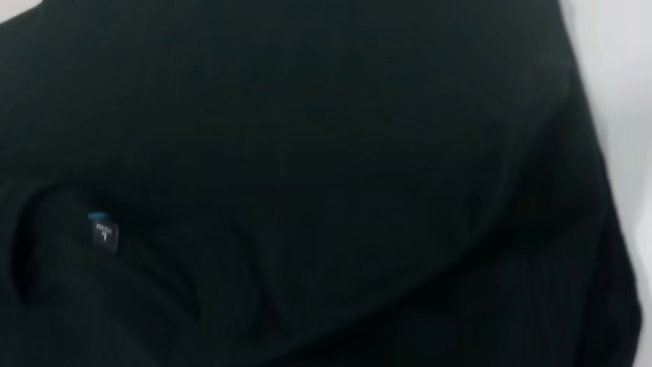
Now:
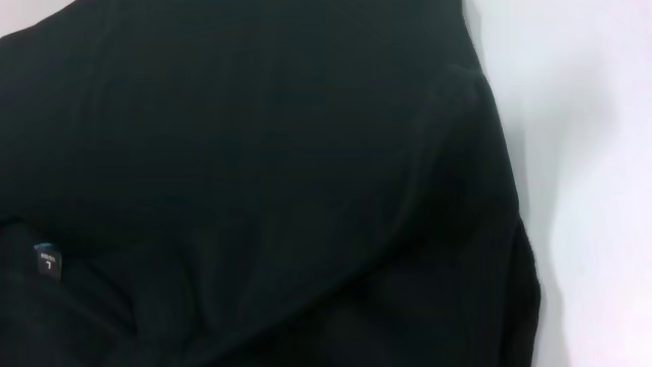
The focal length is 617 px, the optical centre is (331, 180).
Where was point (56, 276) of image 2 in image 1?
[112, 248]
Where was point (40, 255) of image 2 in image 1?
[95, 225]
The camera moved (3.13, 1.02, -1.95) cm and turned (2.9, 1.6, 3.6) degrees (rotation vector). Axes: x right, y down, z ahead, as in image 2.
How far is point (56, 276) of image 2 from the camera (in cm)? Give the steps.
Same point in image 1: (112, 248)
Lens distortion: small
Without the rotation = (112, 248) rotated by (-2.9, -1.6, -3.6) degrees = (96, 295)
Shift in x = 96 - 56 = 40 px
Pixels from centre = 96 - 331 = -235 px
Depth = (focal length * move right - pixels from centre * move ahead) / shift = (617 * 3.13 - (-235) * (-1.95)) / 40 = (1931.21 - 458.25) / 40 = 1472.96 / 40 = 36.8 cm
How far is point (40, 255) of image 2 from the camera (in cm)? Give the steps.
Same point in image 1: (95, 225)
Lens distortion: small
Without the rotation = (95, 225) rotated by (-2.9, -1.6, -3.6) degrees = (78, 273)
Shift in x = 78 - 40 = 38 px
Pixels from centre = 78 - 331 = -253 px
Depth = (focal length * move right - pixels from centre * move ahead) / shift = (617 * 3.13 - (-253) * (-1.95)) / 38 = (1931.21 - 493.35) / 38 = 1437.86 / 38 = 37.8 cm
